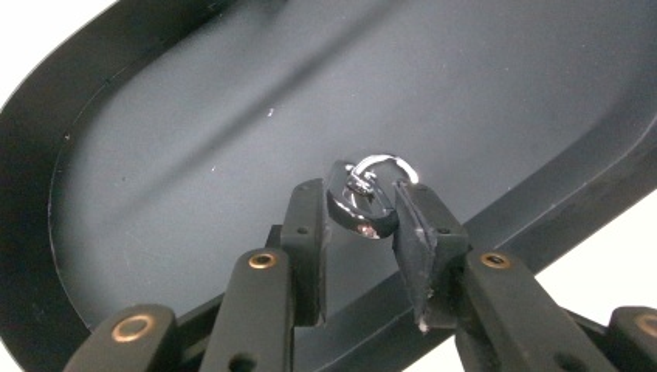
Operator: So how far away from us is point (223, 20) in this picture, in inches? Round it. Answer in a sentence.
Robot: The distance between the lens and point (223, 20) is 5 inches.
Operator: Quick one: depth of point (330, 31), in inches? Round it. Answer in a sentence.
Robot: Point (330, 31) sits 5 inches from the camera.
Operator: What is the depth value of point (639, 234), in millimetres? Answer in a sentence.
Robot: The range from the camera to point (639, 234) is 143 millimetres.
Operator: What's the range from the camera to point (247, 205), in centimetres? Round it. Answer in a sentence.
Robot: Seen from the camera, point (247, 205) lies at a depth of 14 centimetres.
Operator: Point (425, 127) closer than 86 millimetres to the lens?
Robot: No.
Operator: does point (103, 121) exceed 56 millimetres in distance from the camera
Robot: Yes.
